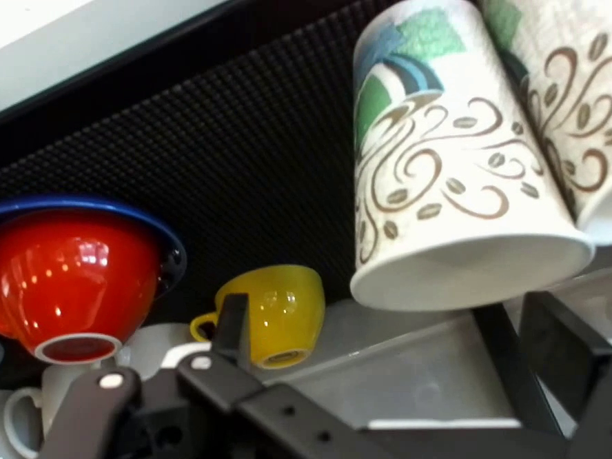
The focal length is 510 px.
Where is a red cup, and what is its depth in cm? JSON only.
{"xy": [67, 280], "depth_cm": 26.0}
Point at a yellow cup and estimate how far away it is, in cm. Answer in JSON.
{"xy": [281, 287], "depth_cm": 39.5}
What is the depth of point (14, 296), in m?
0.26
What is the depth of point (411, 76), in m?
0.19
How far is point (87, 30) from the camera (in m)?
0.22
